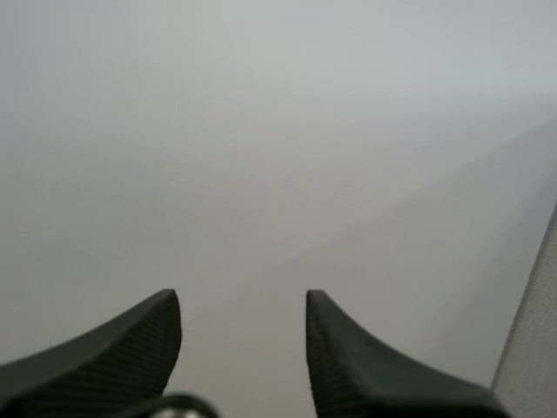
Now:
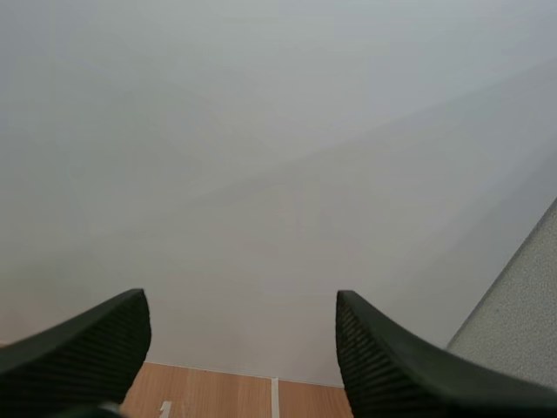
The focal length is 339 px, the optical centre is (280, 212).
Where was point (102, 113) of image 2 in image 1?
[101, 254]
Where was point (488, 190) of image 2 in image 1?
[469, 270]
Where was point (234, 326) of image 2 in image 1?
out of view
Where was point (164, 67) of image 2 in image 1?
[156, 208]
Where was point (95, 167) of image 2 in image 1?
[95, 304]
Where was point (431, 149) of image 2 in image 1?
[406, 242]
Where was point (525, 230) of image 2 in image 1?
[517, 302]
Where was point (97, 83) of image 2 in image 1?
[97, 229]
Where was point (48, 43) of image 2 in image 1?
[55, 203]
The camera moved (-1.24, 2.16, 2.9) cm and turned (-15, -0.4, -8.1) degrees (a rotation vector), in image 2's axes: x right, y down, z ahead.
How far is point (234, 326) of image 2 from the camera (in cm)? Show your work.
Same point in image 1: out of view, so can't triangulate
Depth ≈ 50.3 cm
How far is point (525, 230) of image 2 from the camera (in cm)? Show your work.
Same point in image 1: (517, 302)
Lens distortion: small
Corrected for the turn = (517, 302) rotated by (15, 0.4, 8.1) degrees = (501, 243)
Shift in x = 501 - 525 = -24 px
Pixels from centre = 501 - 280 = 221 px
Depth = (focal length * move right - pixels from centre * move ahead) / shift = (339 * (-1.24) - 221 * 2.9) / (-24) = (-420.36 - 640.9) / (-24) = -1061.26 / (-24) = 44.2 cm
